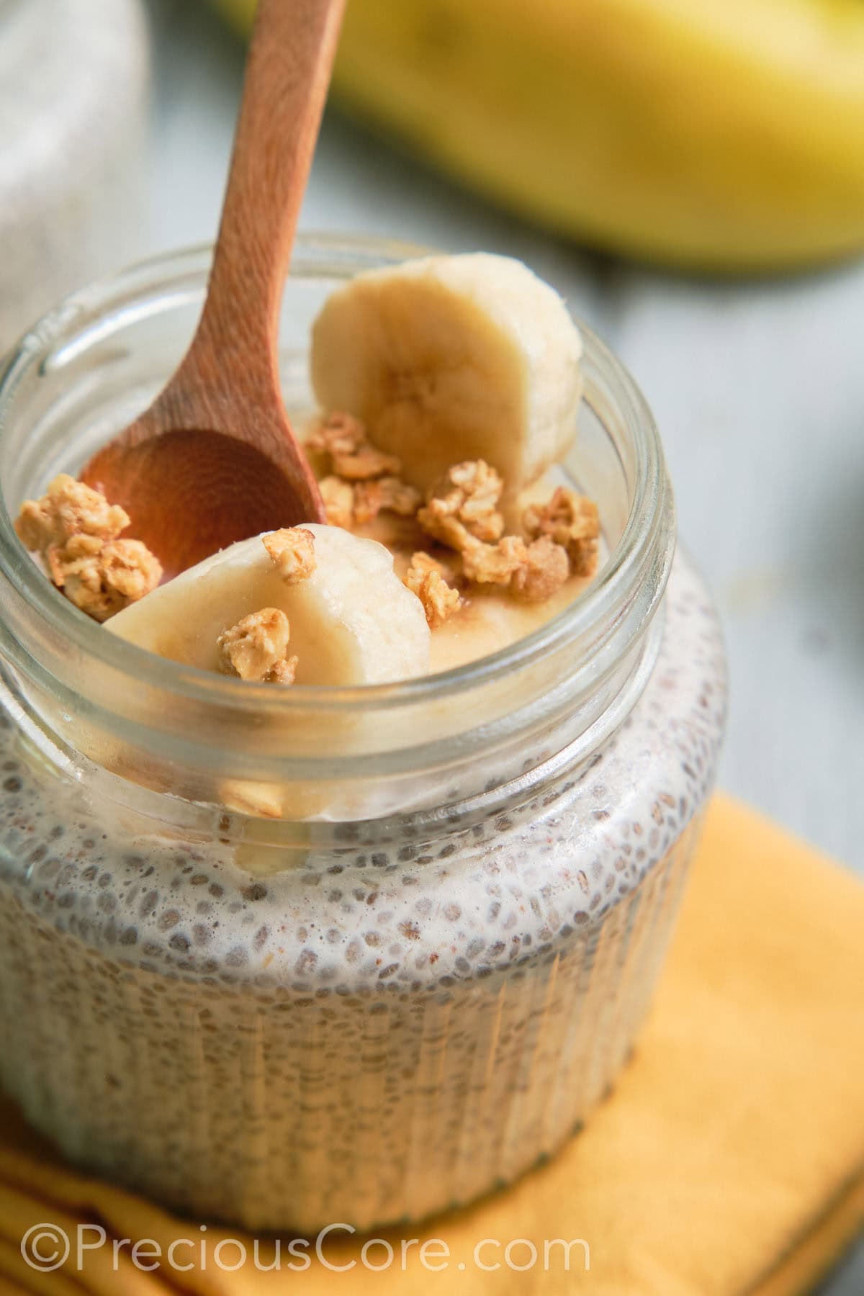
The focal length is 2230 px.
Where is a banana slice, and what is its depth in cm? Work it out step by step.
Pixel: (315, 608)
Edge pixels: (110, 618), (424, 615)
Size in pixels = √((424 − 110)² + (618 − 615)²) = 314 px
Physical size ≈ 3.3 cm
Depth = focal length × physical size ÷ size in pixels = 2230 × 3.3 ÷ 314 = 23.4 cm
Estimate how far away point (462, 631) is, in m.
0.251
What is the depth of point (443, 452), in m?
0.268
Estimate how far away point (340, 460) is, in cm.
26.5
